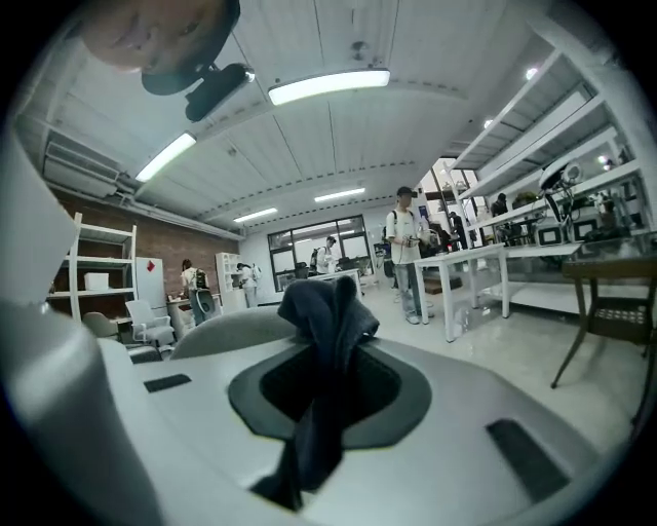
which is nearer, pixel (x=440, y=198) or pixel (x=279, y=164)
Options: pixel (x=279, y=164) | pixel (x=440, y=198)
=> pixel (x=279, y=164)
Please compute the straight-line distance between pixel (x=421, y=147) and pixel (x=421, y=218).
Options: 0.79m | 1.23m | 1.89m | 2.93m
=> 2.93m
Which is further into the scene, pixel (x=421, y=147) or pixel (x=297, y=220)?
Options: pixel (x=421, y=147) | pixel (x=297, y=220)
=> pixel (x=297, y=220)
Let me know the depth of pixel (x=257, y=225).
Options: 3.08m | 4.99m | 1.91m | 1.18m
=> 4.99m
